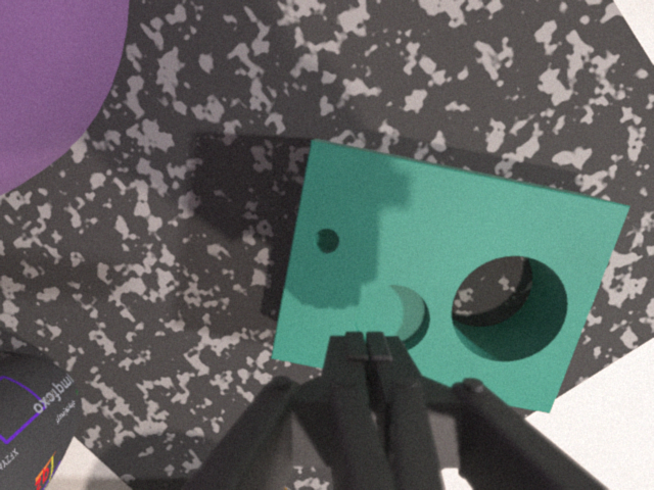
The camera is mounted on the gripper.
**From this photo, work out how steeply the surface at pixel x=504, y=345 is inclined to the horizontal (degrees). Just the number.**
90

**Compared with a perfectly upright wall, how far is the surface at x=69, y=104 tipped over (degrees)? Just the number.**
11

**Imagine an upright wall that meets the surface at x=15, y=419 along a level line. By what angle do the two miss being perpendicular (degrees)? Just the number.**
85

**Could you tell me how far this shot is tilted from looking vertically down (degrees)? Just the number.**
15

